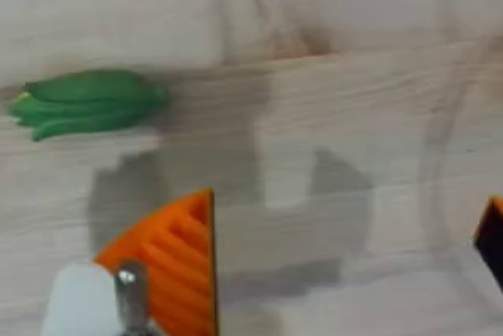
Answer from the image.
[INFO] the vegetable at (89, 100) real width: 37 millimeters
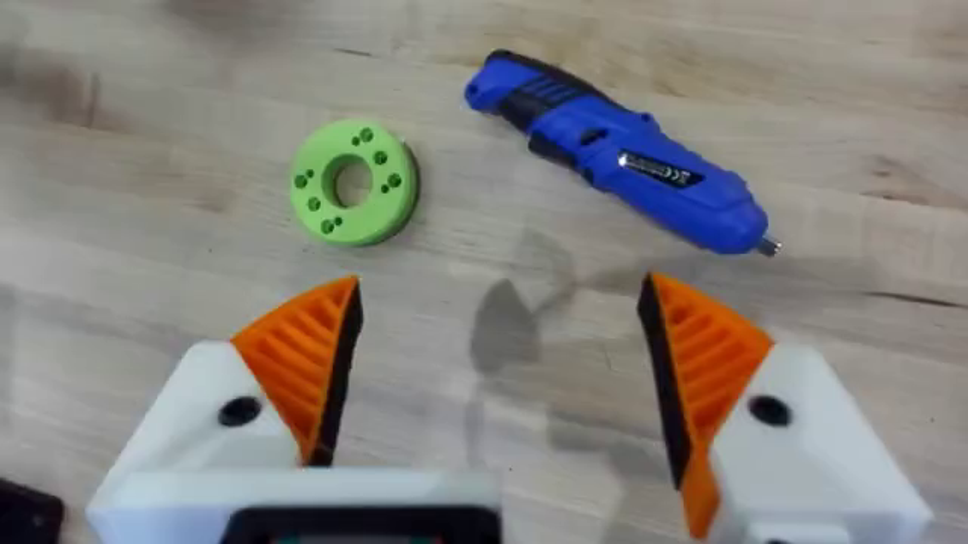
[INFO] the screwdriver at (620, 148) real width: 55 millimeters
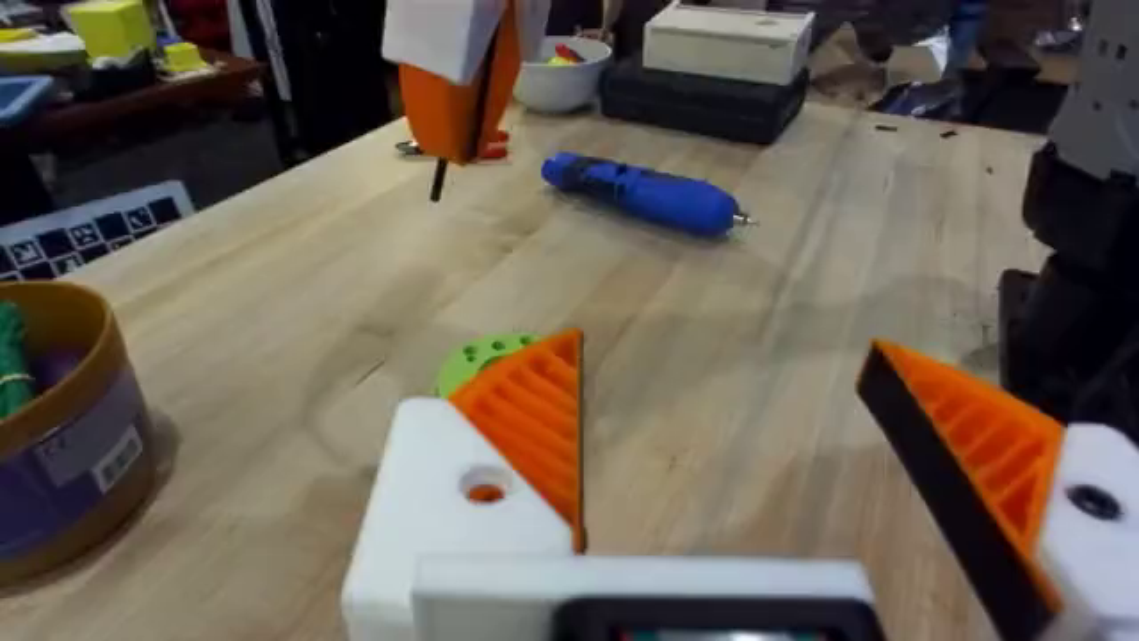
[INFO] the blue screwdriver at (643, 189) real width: 47 millimeters
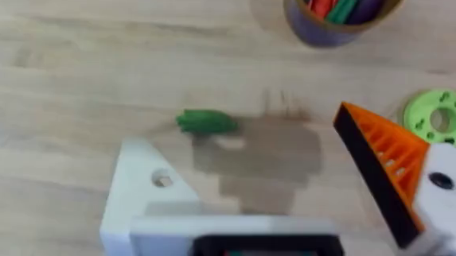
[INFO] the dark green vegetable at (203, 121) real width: 44 millimeters
